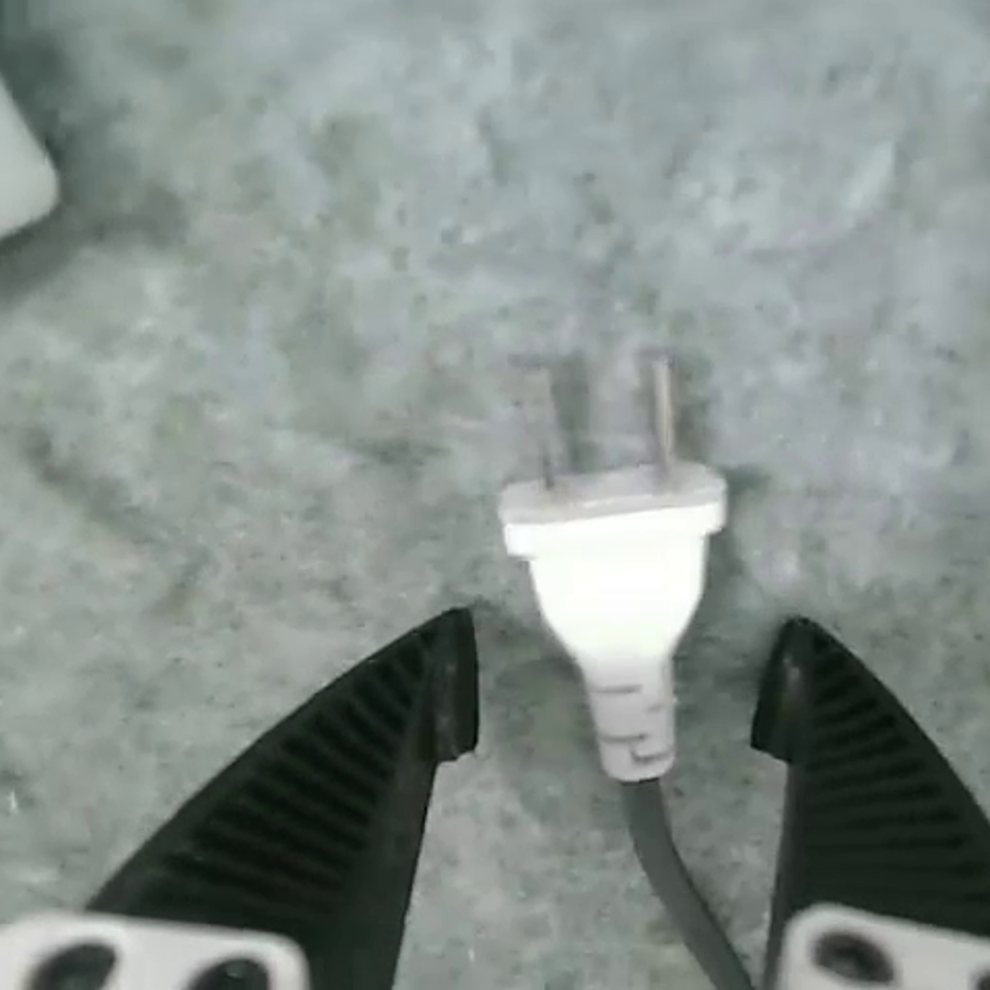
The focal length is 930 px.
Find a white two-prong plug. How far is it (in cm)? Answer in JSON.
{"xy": [611, 541], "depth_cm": 11.1}
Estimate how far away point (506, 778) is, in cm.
13.8
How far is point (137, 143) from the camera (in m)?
0.099
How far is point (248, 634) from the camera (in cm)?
12.7
